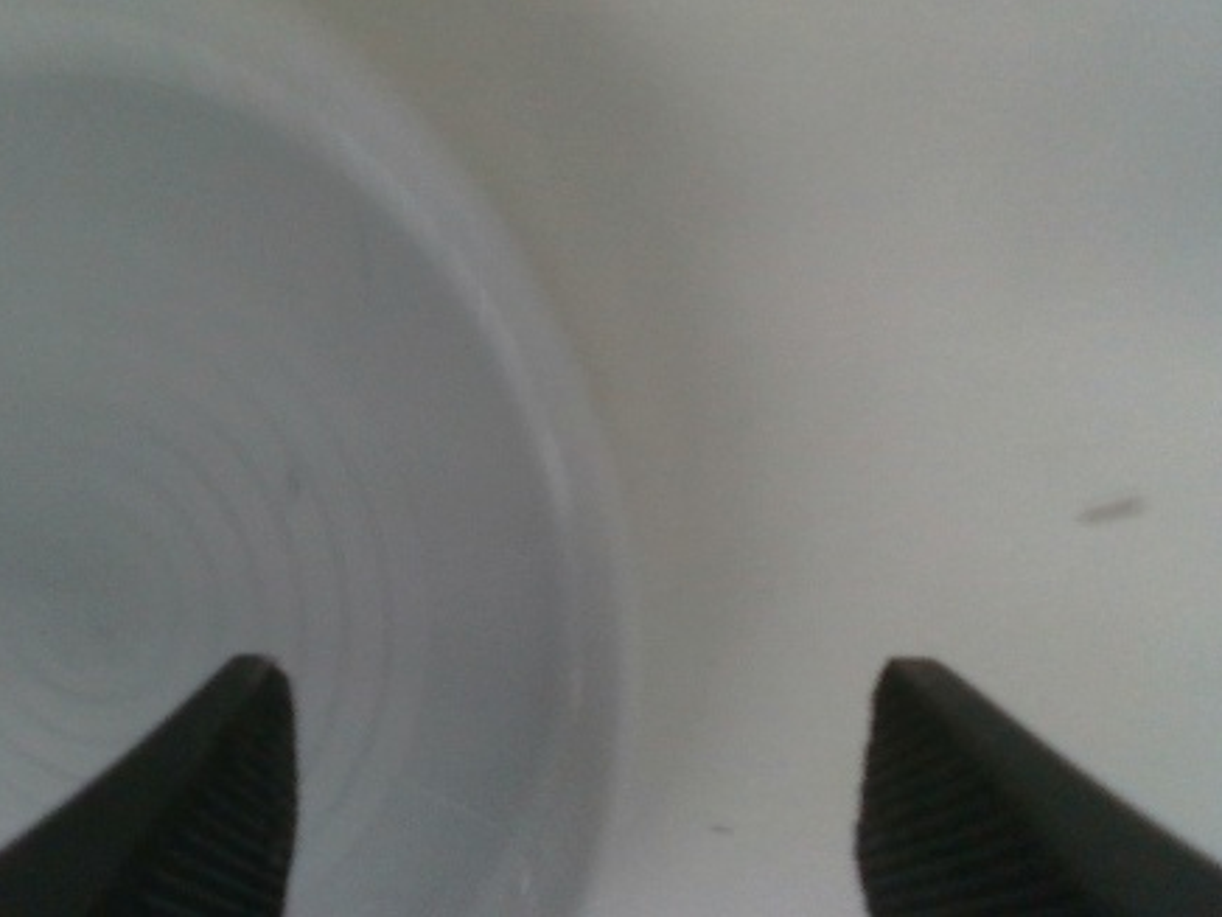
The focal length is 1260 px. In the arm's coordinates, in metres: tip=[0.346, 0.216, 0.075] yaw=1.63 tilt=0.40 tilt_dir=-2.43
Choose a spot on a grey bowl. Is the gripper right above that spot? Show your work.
Grey bowl: pixel (35, 441)
Where the gripper would land: (662, 632)
Offset right in the image ≈ -0.095 m
Offset up in the image ≈ 0.027 m
Image right, in the arm's axes = (cos(yaw), sin(yaw)) = (cos(1.63), sin(1.63)) = (-0.059, 0.998)
Image up, in the arm's axes = (-sin(yaw), cos(yaw)) = (-0.998, -0.059)
Move = offset right × image right + offset up × image up = -0.095 × (-0.059, 0.998) + 0.027 × (-0.998, -0.059) = (-0.021, -0.096) m
Goal = tip + move = (0.346, 0.216) + (-0.021, -0.096) = (0.325, 0.120) m
Length of the move = √((-0.021)² + (-0.096)²) = 0.098 m
Lined up (within 0.02 m)? 0.098 ≥ 0.02, so no
